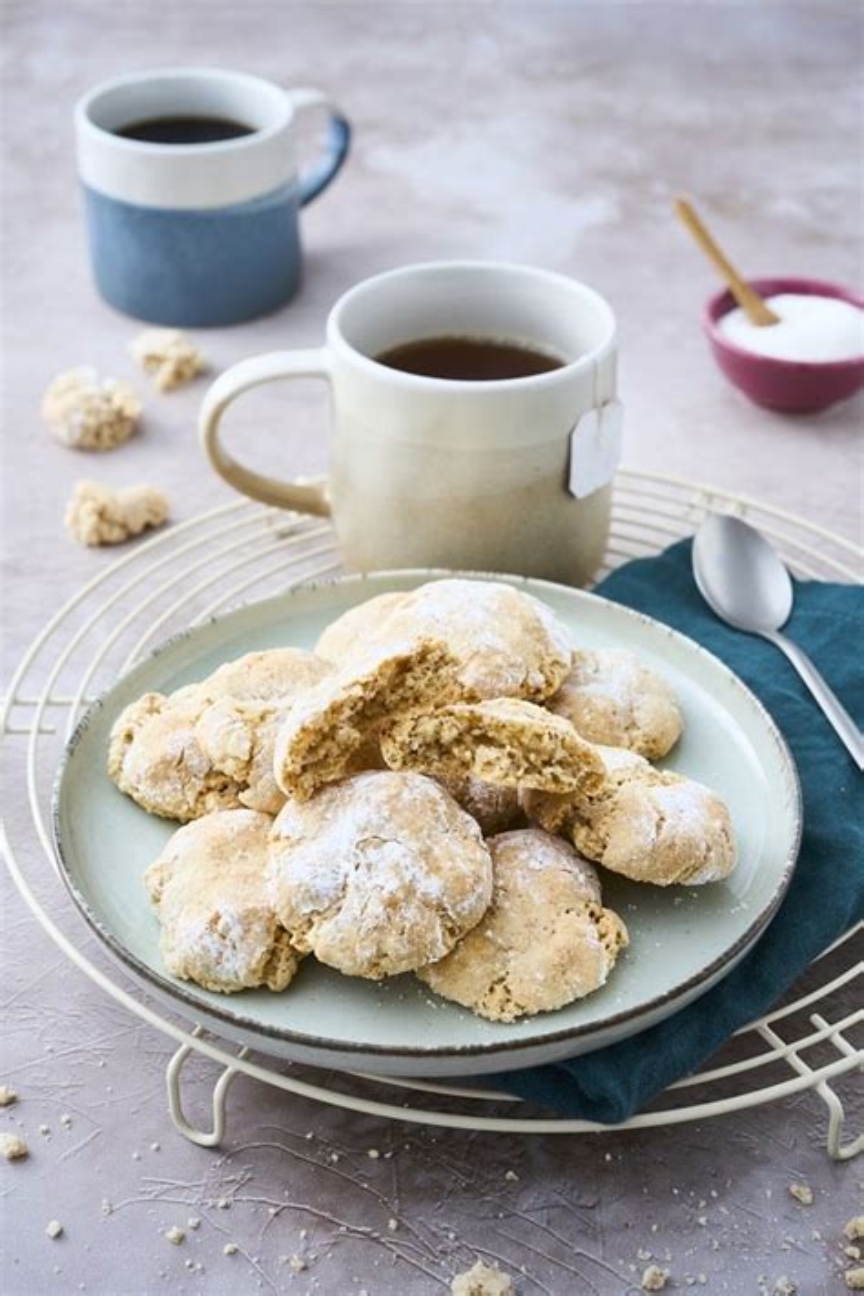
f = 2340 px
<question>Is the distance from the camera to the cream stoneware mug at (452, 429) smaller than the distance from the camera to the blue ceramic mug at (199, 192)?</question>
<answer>Yes</answer>
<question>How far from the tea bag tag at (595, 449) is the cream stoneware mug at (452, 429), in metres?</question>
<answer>0.046 metres</answer>
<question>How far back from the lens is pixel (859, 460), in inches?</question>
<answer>34.0 inches</answer>
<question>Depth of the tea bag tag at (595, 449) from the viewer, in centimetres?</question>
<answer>69.7 centimetres</answer>
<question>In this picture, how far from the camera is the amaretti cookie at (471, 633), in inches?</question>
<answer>24.1 inches</answer>
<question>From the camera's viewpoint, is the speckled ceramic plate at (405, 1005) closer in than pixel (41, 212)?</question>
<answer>Yes</answer>
